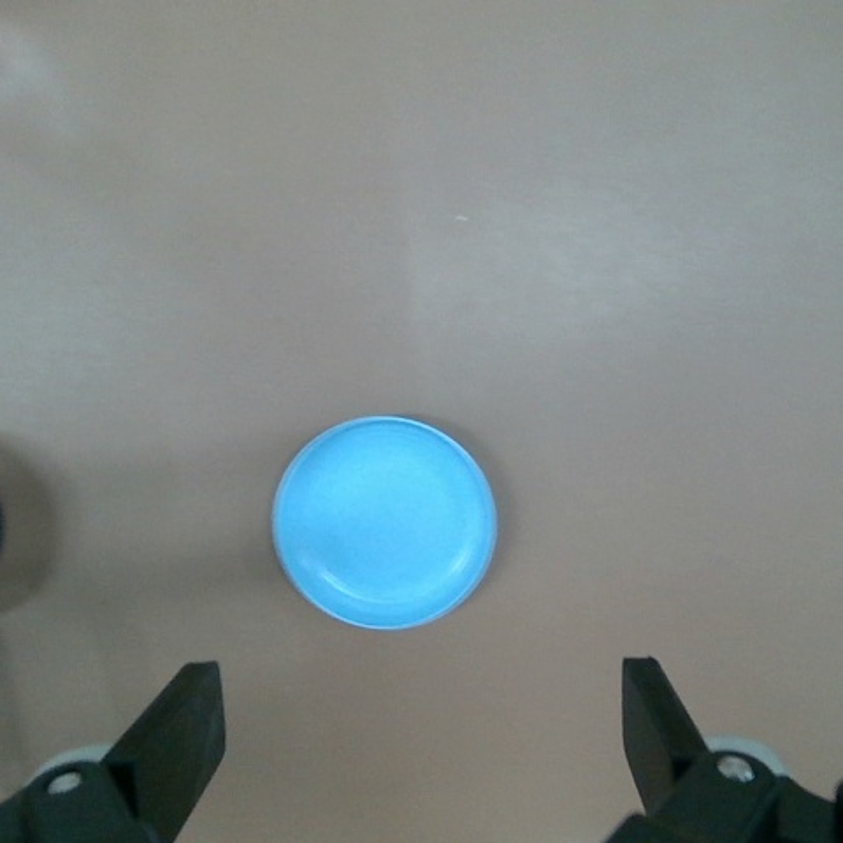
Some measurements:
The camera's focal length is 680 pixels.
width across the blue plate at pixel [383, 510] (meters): 0.199
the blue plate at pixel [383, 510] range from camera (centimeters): 62.3
